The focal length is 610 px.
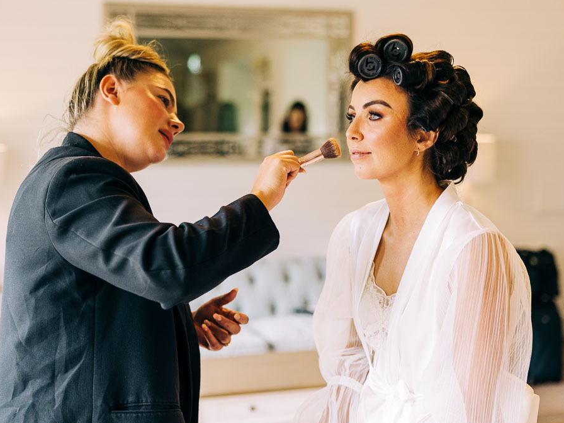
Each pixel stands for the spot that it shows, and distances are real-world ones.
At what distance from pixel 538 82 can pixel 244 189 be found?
98.2 inches

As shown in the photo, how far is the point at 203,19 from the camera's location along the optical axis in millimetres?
3984

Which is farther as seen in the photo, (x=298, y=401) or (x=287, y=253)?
(x=287, y=253)

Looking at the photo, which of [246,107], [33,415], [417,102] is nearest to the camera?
[33,415]

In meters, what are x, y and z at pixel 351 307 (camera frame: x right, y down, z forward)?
(0.18, 0.25, 1.60)

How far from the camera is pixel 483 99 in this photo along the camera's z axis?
4.67 metres

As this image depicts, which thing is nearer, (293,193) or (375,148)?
(375,148)

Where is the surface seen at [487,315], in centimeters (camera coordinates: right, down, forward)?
(43, 22, 129)

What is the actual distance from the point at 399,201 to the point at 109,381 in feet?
2.72

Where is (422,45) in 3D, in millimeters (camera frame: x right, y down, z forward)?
(1014, -1206, 4453)

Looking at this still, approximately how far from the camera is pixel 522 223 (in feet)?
15.8

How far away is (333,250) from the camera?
1677mm

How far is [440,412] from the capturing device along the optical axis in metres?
1.29

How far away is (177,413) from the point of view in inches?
42.8

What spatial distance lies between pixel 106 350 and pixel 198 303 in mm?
2682

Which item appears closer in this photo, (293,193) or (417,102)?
(417,102)

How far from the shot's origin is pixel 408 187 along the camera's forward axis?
1.51 m

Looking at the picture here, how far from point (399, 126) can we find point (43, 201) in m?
0.81

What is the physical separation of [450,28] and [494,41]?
39 cm

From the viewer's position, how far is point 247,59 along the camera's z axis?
4.08 m

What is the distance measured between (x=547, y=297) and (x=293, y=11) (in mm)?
2565

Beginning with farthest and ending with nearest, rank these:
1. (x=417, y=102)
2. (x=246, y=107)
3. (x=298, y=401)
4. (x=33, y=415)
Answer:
(x=246, y=107), (x=298, y=401), (x=417, y=102), (x=33, y=415)

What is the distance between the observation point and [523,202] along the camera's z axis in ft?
15.8
